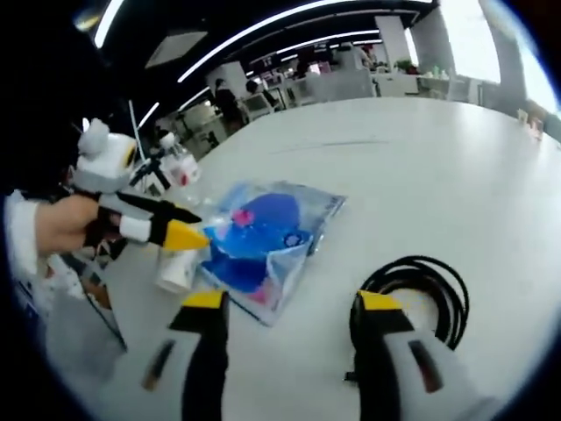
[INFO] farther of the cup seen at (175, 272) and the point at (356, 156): the point at (356, 156)
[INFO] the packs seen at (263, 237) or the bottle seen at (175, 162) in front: the packs
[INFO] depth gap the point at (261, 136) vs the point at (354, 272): 49.4 centimetres
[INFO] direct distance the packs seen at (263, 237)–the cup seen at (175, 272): 12.2 centimetres
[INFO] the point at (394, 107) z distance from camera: 52.6 centimetres
